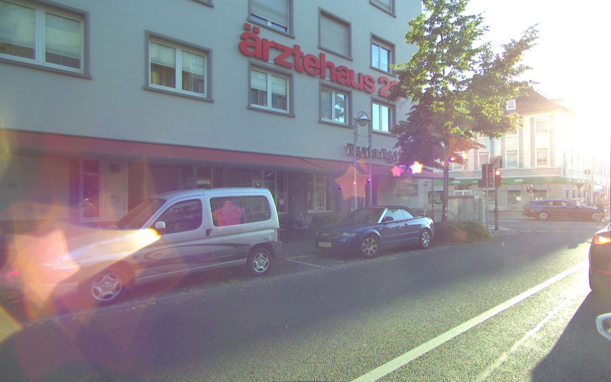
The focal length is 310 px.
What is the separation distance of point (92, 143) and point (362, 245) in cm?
721

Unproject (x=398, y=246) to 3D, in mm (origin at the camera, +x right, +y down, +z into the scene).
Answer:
(2860, 1625, 9917)

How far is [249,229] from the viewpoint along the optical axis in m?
6.24

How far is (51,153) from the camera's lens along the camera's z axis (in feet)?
20.9

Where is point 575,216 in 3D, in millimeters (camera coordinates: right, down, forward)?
(19096, 1584, 22359)

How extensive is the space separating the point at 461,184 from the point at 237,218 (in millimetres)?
40271

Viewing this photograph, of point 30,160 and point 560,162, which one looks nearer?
point 30,160

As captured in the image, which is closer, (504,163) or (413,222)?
(413,222)

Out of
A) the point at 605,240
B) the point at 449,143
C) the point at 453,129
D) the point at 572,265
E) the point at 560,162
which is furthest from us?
the point at 560,162

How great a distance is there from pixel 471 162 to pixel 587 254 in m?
39.0

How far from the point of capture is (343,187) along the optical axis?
14.2m

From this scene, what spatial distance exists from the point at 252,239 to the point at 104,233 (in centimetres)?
251

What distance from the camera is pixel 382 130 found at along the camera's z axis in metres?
16.4

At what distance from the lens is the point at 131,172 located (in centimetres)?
1344

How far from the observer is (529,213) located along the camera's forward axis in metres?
22.5

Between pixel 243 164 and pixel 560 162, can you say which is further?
pixel 560 162

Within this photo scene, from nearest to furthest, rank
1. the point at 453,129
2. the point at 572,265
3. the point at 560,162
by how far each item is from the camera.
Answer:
the point at 572,265 → the point at 453,129 → the point at 560,162

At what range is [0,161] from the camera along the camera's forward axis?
7.30 meters

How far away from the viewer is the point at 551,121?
35.8 metres

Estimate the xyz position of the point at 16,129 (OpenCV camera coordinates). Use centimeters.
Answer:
(-683, -145, 735)

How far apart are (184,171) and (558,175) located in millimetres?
39593

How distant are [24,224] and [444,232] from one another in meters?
12.4

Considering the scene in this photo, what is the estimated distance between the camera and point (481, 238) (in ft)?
38.7
